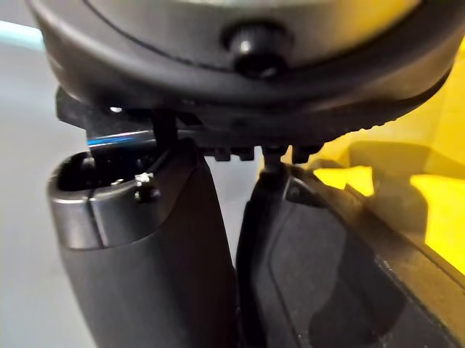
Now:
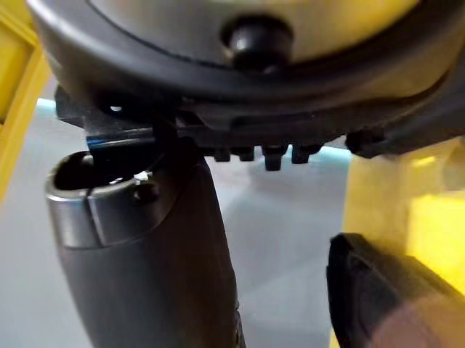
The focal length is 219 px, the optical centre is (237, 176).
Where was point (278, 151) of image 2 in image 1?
on the gripper
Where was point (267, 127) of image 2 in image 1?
on the gripper
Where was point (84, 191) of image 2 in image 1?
on the gripper
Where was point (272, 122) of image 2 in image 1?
on the gripper
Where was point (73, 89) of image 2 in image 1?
on the gripper
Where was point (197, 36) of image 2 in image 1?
moved
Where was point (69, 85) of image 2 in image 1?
on the gripper
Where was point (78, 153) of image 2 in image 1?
on the gripper
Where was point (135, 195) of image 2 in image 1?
on the gripper
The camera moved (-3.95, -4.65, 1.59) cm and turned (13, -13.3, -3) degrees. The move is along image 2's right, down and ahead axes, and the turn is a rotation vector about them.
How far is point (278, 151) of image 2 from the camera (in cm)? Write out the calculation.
In image 1: it moves with the camera, so can't triangulate
Depth: about 10.5 cm
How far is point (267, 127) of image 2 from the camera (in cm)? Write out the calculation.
In image 1: it moves with the camera, so can't triangulate
Depth: about 7.3 cm
